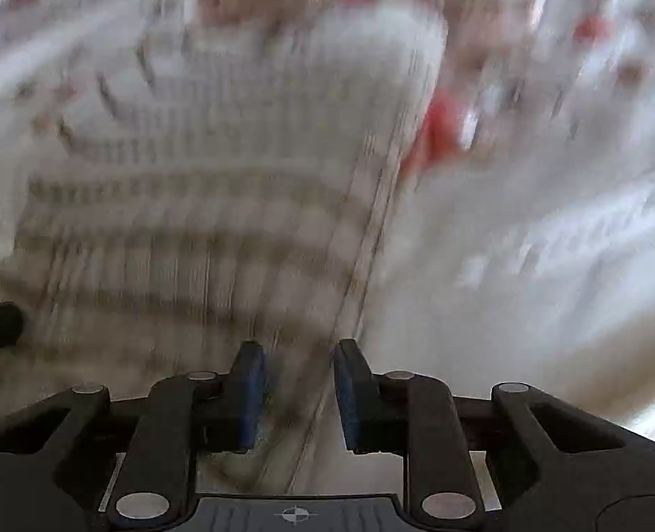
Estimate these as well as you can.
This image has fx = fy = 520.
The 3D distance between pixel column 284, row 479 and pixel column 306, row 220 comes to 4 inches.
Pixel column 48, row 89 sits 15 inches from the camera.
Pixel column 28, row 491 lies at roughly 2 inches from the camera.
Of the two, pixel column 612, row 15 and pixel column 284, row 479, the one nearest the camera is pixel column 284, row 479.
